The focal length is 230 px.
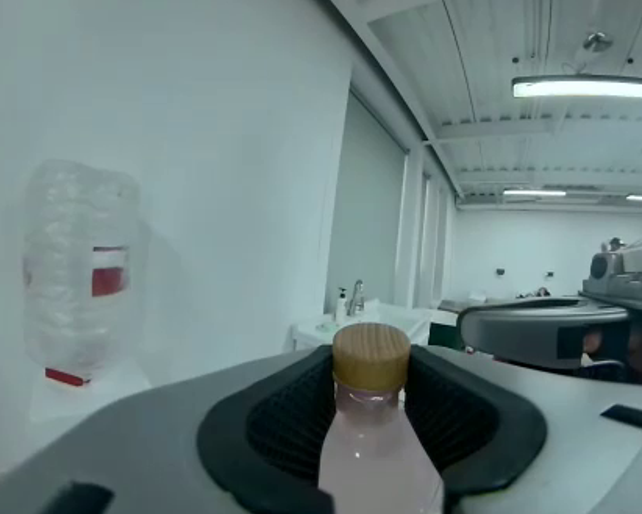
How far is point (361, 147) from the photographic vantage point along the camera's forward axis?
1.830m

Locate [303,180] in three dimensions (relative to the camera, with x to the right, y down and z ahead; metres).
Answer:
(-0.096, -0.392, 1.180)

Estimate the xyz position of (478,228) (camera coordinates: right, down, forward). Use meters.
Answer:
(3.329, -0.552, 4.243)

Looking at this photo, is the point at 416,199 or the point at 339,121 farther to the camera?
the point at 416,199

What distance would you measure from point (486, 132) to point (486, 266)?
3114mm

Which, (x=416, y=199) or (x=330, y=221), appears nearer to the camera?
(x=330, y=221)

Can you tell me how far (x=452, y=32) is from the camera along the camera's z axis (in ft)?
3.544

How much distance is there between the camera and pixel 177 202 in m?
0.747

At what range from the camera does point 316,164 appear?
1.228 meters

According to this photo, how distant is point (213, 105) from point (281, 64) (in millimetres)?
456

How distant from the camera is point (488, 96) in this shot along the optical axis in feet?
5.363

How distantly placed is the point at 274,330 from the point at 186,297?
45.7cm

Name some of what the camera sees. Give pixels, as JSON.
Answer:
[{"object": "water-cooler bottle", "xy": [83, 272]}, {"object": "small container", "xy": [378, 467]}]

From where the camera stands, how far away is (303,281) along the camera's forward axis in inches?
49.72

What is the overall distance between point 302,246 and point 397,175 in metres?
1.794

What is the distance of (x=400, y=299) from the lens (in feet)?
8.683

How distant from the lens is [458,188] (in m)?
3.924

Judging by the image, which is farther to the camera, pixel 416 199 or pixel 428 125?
pixel 416 199
